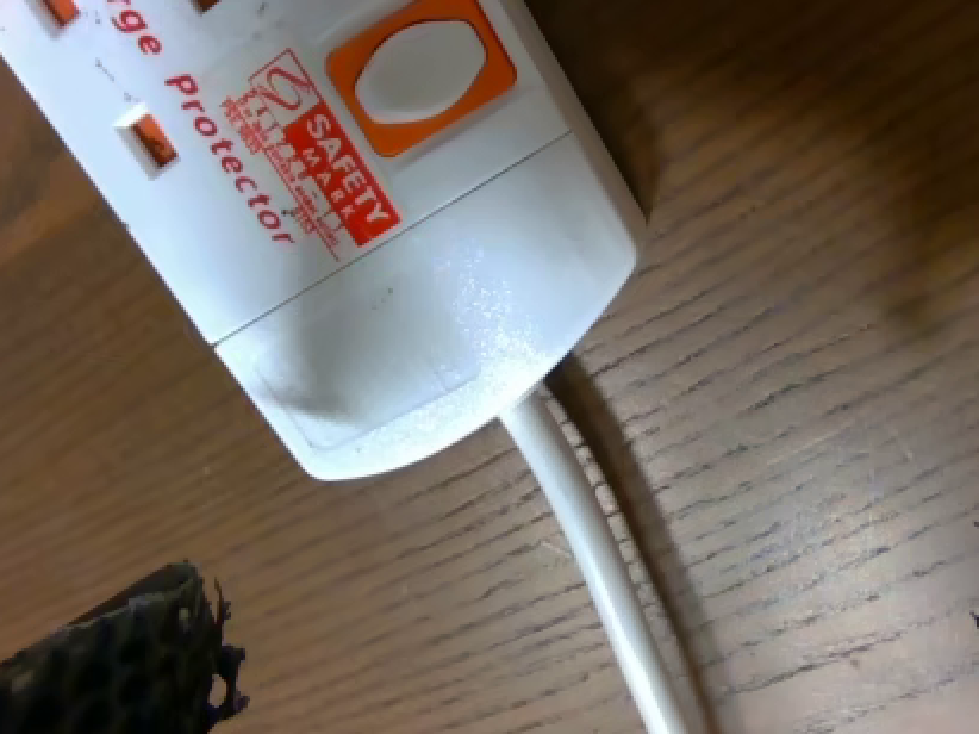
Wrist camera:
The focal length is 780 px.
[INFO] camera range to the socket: 10.9 cm
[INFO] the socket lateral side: left
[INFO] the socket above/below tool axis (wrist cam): 2.8 cm up
